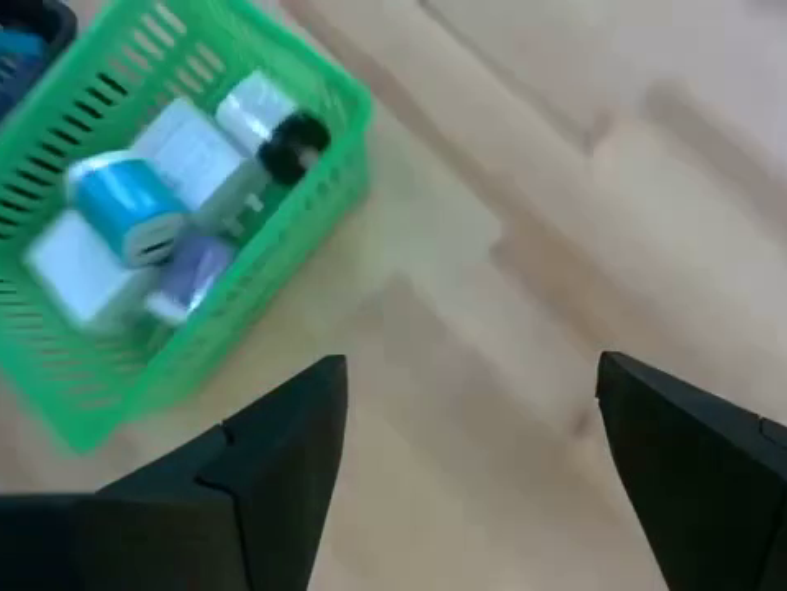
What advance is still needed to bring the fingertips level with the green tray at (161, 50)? 14.2 centimeters
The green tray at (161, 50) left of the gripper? Yes
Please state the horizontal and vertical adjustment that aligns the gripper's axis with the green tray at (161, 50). 12.3 centimeters left, 7.2 centimeters up
